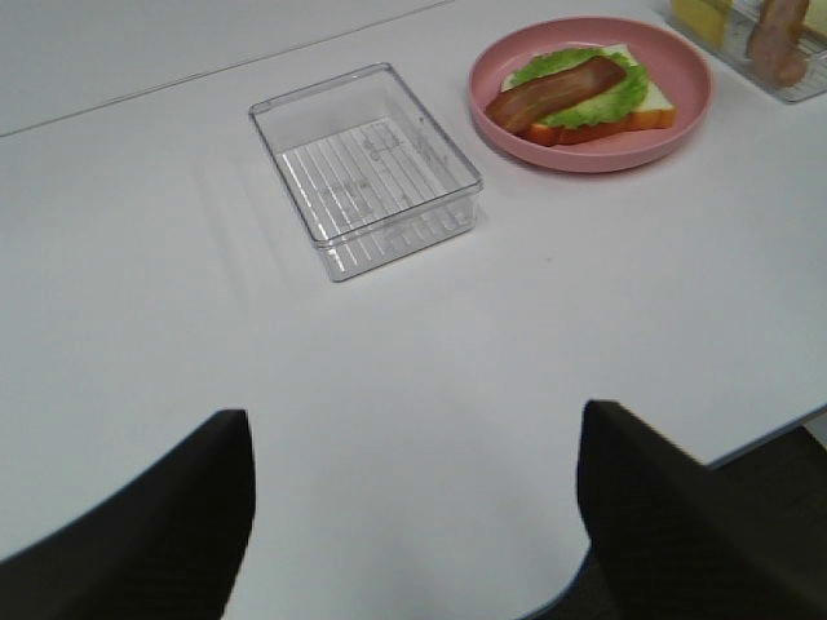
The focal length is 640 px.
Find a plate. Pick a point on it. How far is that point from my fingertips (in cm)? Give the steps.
Where the fingertips would meet: at (410, 449), depth ≈ 12.1 cm
Plate: at (679, 70), depth ≈ 58.0 cm
Forward = object depth - fingertip depth = 58.0 - 12.1 = 45.9 cm
Right of the fingertips ≈ 24.2 cm
Down from the fingertips ≈ -22.2 cm
Distance = √(forward² + right² + down²) = √(45.9² + 24.2² + (-22.2)²) = 56.4 cm
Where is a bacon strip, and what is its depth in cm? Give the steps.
Pixel: (514, 109)
Edges: (493, 120), (614, 62)
Size in the image = √((614 - 493)² + (120 - 62)²) = 134 px
True size ≈ 11.9 cm
Depth = focal length × true size / size in the image = 640 × 11.9 / 134 = 56.8 cm
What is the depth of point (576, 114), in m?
0.54
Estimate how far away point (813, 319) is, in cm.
42.1
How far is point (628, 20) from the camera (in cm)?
61.1
